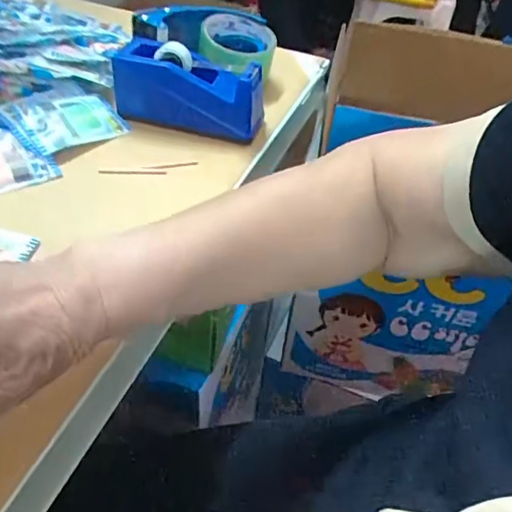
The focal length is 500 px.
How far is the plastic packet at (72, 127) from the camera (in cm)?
49.9
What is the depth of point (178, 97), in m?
0.492
